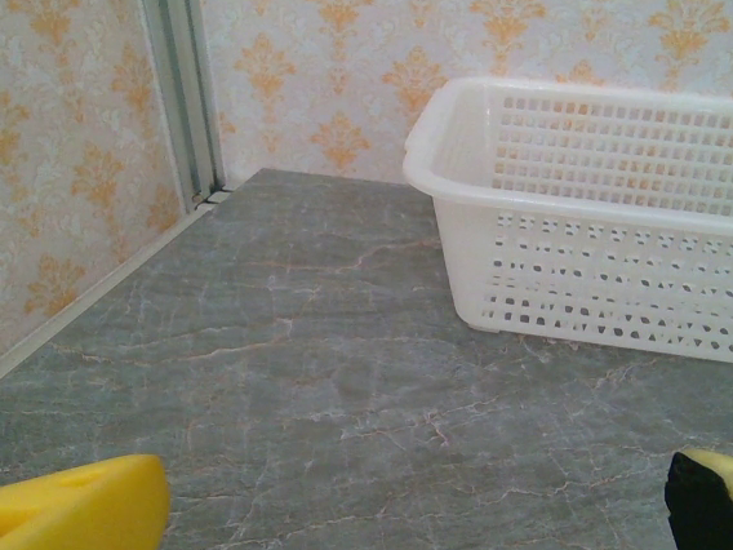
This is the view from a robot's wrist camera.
Query: With col = int(2 * x / width), which index would the white basket near x=647, y=220 get, column 0 or column 1?
Result: column 1
Query: Is the left half of the image free of the wallpaper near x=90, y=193?
Result: no
